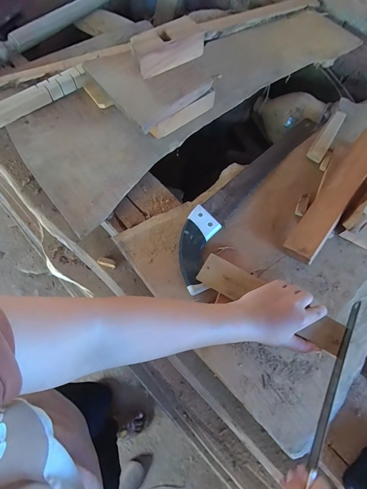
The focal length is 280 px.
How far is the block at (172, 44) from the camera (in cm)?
57.8
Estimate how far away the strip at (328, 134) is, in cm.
61.9
